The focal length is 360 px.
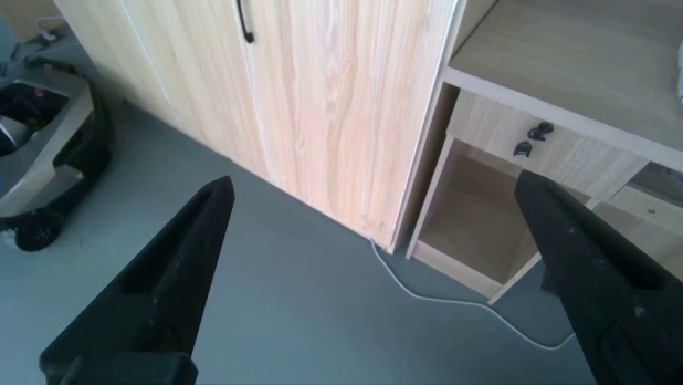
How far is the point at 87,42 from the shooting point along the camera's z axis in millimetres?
1148

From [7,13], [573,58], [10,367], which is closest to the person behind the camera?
[573,58]

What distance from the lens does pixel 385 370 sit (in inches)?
36.69

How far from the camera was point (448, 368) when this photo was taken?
943mm

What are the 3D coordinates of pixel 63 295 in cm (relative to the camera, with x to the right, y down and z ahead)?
(-76.1, 28.3, 98.8)

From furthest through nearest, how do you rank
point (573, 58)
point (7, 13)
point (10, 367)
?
point (7, 13), point (10, 367), point (573, 58)

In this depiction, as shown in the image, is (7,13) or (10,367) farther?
(7,13)

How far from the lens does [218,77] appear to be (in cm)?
91.7

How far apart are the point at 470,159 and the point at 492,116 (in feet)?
1.961

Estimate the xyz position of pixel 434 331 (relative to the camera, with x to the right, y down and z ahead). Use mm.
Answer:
(257, 382, 998)

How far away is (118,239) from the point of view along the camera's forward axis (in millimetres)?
1095

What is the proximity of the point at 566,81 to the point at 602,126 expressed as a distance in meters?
0.096

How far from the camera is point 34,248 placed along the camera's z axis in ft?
3.430

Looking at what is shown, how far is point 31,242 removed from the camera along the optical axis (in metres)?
1.034

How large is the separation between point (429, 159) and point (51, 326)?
104.4cm

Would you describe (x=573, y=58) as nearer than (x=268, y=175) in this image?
Yes

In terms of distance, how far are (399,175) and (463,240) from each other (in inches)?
13.44

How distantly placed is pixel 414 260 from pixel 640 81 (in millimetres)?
708

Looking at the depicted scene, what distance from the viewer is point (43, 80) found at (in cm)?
114.0

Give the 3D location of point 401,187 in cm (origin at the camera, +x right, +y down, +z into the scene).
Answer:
(13.8, -1.0, 83.9)

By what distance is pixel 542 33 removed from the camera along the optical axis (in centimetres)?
64.9

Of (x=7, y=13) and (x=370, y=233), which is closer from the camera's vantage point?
(x=370, y=233)

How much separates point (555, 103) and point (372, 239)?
628 millimetres
